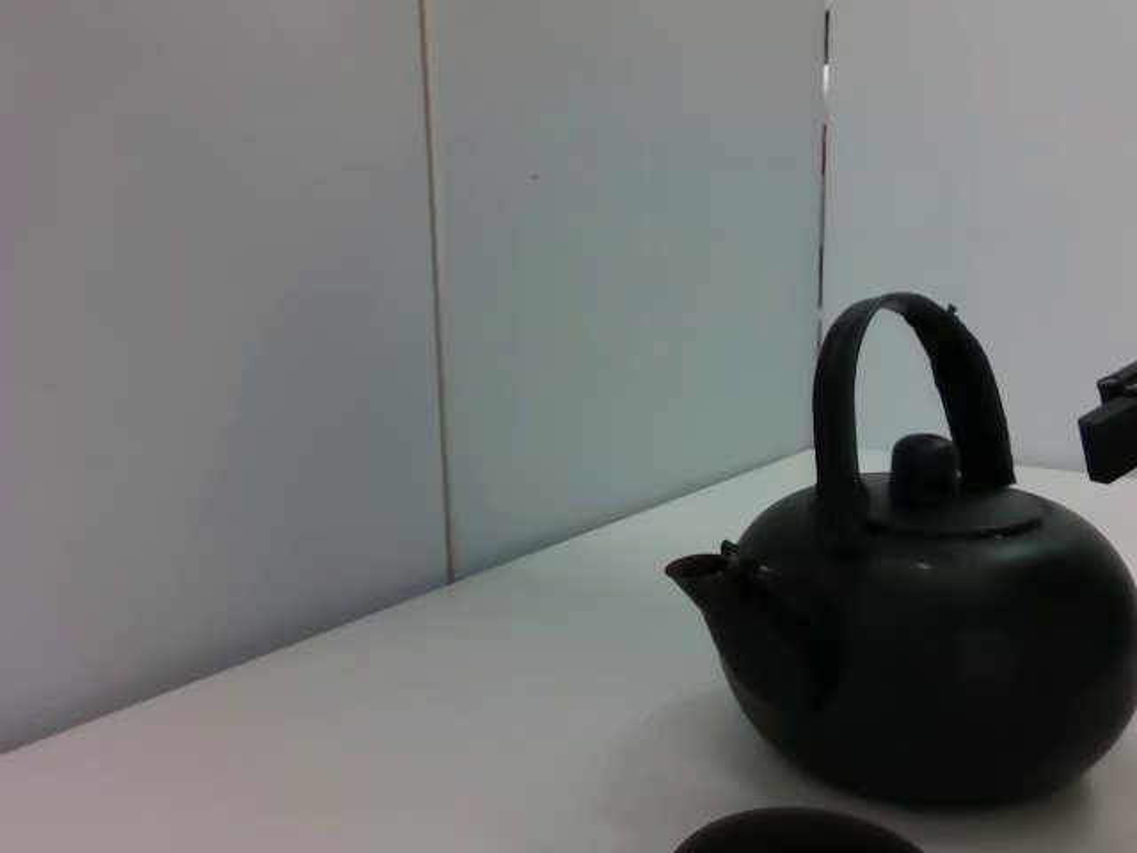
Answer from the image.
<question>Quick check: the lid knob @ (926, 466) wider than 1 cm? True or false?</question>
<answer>True</answer>
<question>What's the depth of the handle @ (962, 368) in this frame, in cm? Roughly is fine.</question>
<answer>37 cm</answer>
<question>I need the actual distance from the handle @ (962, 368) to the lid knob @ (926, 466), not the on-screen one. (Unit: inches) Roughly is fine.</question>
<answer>2 in</answer>
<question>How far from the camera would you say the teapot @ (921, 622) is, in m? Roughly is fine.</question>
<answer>0.31 m</answer>
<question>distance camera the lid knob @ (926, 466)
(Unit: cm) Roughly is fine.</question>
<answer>35 cm</answer>
